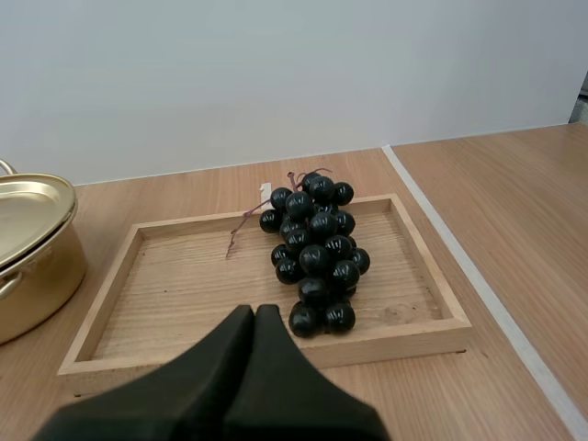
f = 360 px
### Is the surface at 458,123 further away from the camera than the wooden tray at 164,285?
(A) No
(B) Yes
(B)

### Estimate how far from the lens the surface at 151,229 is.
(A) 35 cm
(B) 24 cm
(A)

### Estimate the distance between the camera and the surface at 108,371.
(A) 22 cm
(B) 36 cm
(A)

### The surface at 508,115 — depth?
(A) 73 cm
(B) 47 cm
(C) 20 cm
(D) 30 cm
(B)

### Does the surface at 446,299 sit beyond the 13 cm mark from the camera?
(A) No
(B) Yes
(B)

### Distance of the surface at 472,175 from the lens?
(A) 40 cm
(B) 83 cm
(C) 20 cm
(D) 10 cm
(A)

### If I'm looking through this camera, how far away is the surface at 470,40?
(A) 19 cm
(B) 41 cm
(B)

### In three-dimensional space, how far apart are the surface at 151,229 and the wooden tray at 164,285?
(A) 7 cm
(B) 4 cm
(A)

